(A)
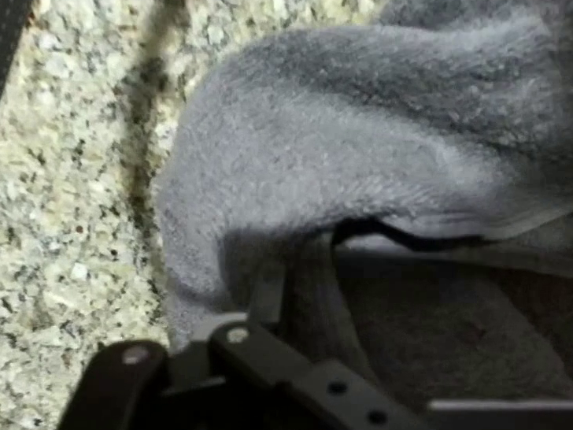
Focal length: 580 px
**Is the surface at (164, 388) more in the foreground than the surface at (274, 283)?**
Yes

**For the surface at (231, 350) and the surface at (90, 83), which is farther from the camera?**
surface at (90, 83)

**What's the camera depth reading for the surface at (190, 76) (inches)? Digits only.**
11

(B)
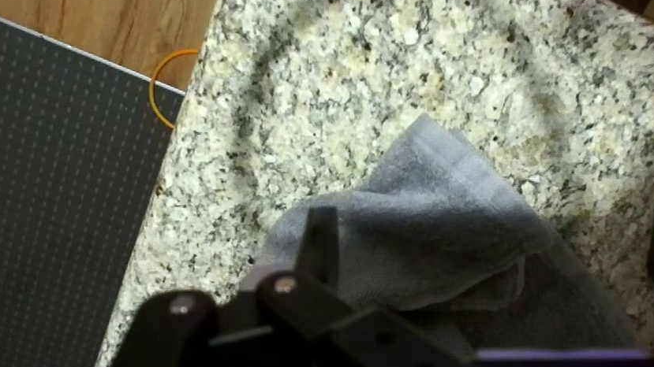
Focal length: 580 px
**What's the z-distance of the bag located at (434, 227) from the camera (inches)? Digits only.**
14

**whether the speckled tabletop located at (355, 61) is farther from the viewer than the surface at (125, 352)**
Yes

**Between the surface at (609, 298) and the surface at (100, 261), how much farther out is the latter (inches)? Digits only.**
43

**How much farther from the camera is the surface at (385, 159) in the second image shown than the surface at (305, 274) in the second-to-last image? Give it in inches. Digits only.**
9

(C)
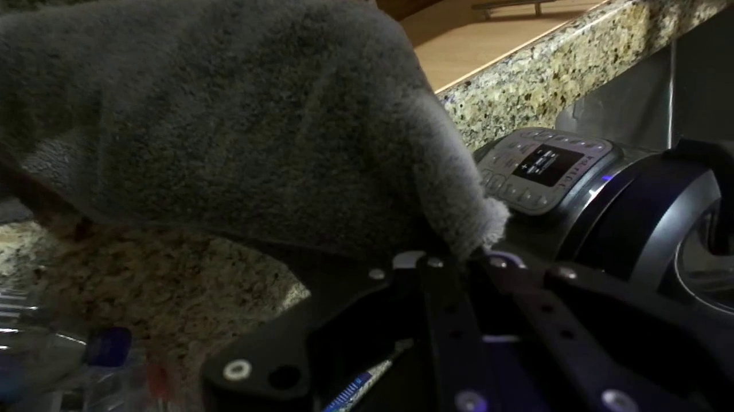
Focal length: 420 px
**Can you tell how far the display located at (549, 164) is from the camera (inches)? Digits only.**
15

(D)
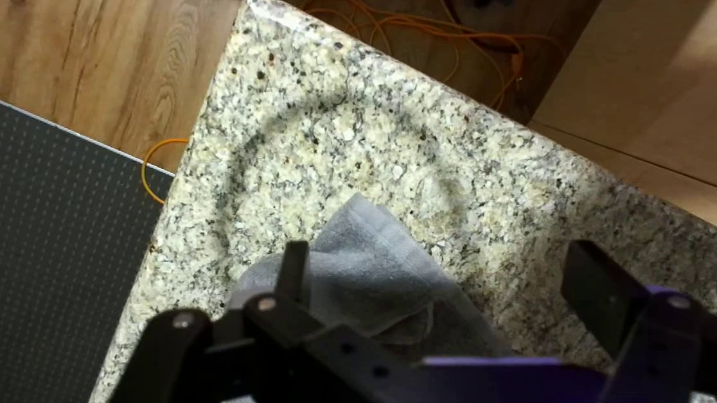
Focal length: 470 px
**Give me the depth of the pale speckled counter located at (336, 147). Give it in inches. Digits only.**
17

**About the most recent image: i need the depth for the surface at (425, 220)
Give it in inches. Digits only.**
18

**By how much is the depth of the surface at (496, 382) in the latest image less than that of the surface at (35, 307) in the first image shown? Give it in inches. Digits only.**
9

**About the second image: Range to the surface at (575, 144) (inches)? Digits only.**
16

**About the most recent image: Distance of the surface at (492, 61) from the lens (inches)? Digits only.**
51

